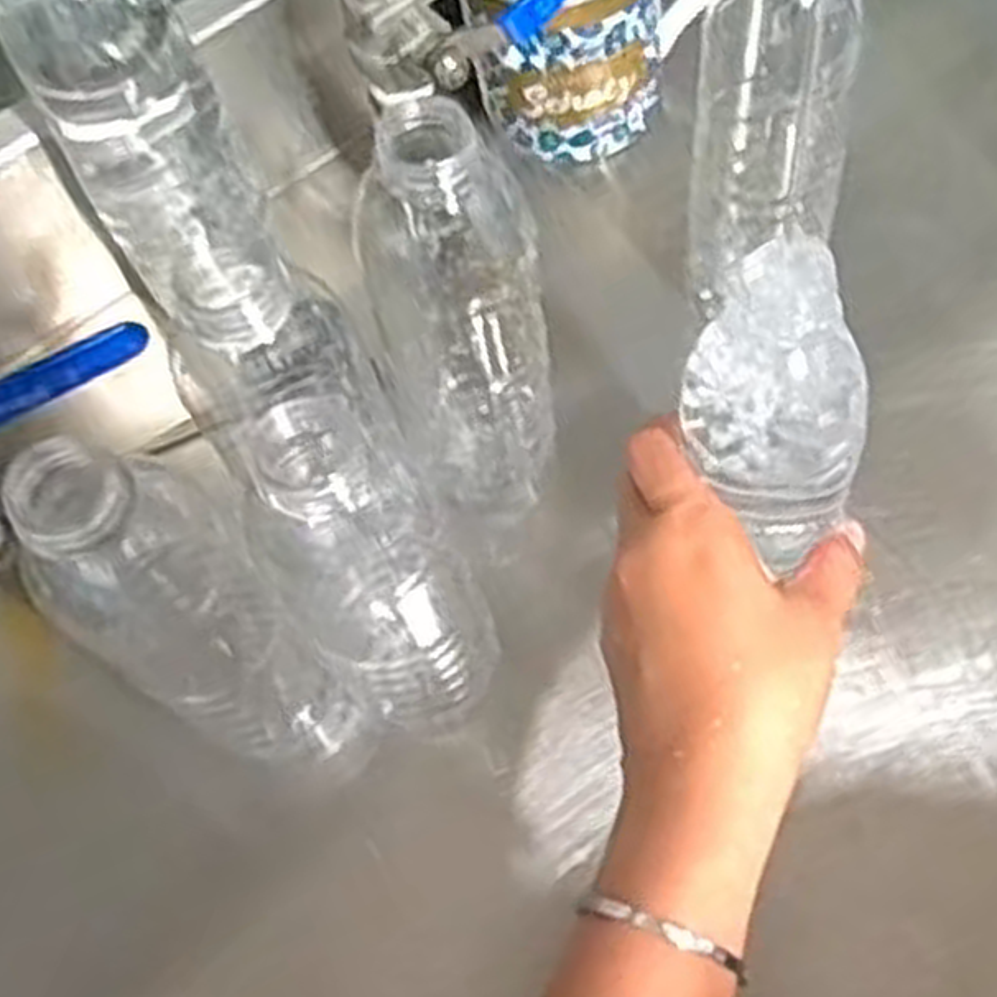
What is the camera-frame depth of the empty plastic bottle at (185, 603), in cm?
44.3
